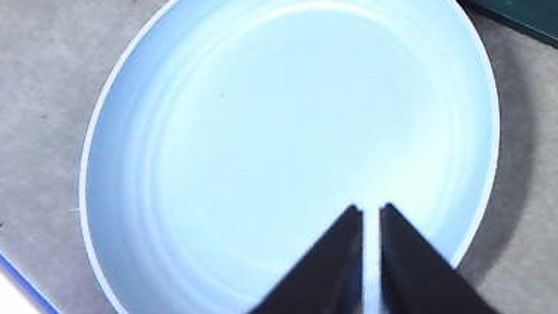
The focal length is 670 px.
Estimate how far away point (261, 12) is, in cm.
34.5
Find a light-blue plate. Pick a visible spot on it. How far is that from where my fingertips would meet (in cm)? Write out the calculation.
Where the fingertips would meet: at (373, 224), depth ≈ 12.3 cm
Light-blue plate: at (311, 79), depth ≈ 33.3 cm
Ahead = object depth - fingertip depth = 33.3 - 12.3 = 21.0 cm
Right of the fingertips ≈ -2.9 cm
Down from the fingertips ≈ -2.1 cm
Total distance = √(ahead² + right² + down²) = √(21.0² + (-2.9)² + (-2.1)²) = 21.3 cm
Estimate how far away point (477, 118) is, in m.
0.285
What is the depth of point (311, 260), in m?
0.097
